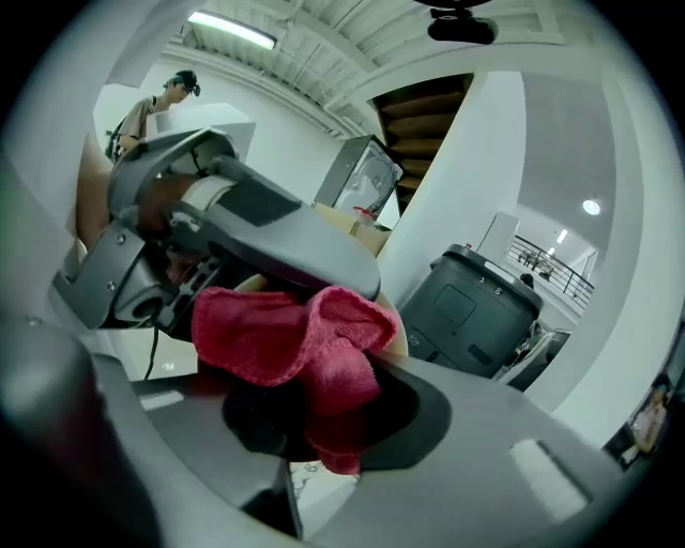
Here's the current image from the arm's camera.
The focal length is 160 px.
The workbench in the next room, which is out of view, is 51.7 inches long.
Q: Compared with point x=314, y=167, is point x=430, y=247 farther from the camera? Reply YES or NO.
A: NO.
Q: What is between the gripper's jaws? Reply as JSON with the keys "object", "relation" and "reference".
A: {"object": "pinkish-red cloth", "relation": "between", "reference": "gripper jaws"}
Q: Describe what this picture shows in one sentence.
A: A grey gripper holds a pinkish-red cloth in a white-walled indoor space, with a large dark case and two people in the background.
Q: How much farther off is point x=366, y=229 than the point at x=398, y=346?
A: Approx. 67.8 cm.
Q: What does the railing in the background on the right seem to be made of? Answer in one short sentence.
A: The railing seems to be made of metal.
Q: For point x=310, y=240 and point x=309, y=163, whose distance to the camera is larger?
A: Point x=309, y=163.
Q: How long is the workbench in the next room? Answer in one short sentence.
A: The workbench is 51.7 inches long.
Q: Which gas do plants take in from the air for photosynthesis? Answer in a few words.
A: Carbon dioxide
